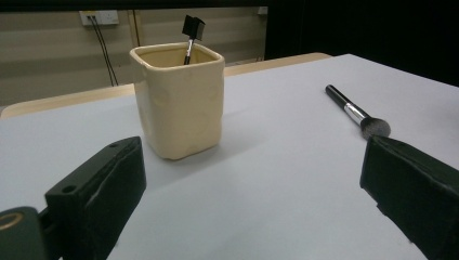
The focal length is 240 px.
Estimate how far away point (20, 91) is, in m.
1.15
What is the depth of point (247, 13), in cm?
172.9
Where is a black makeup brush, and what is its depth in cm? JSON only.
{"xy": [355, 112], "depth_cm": 35.6}
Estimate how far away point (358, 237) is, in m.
0.20
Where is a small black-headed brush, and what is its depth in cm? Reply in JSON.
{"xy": [192, 34], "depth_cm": 27.5}
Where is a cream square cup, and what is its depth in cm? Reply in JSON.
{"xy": [179, 100], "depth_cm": 22.2}
